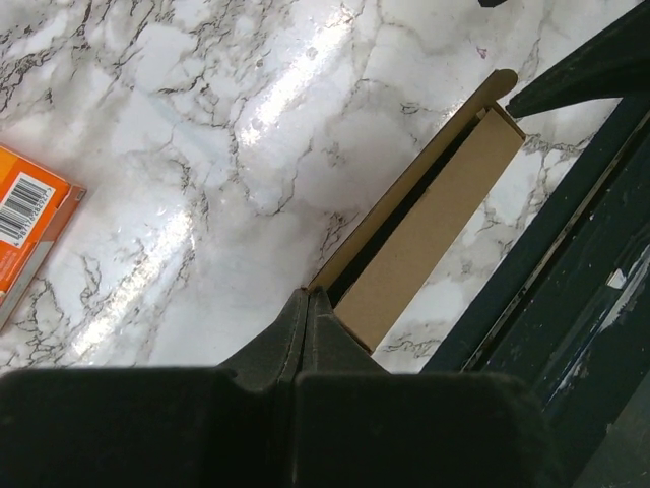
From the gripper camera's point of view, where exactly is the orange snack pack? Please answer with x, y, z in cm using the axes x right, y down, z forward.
(-15.4, -1.5, 20.1)

